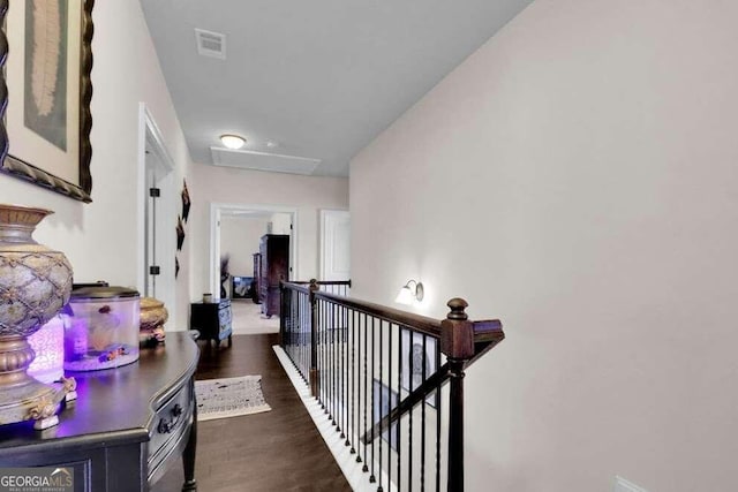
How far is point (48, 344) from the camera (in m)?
0.780
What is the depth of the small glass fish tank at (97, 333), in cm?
99.1
